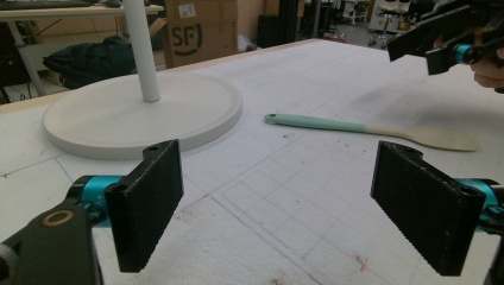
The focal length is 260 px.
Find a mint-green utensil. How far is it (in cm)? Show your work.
Location: (445, 139)
Edge pixels: (279, 114), (478, 143)
Apparent size = √((478 - 279)² + (143 - 114)²) = 201 px
Physical size ≈ 20.5 cm
Distance = focal length · physical size / apparent size = 260 · 20.5 / 201 = 26.5 cm
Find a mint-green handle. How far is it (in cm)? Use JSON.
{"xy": [282, 119], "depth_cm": 28.2}
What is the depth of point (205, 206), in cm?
17.6
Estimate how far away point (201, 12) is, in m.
1.790
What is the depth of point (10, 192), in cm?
18.0
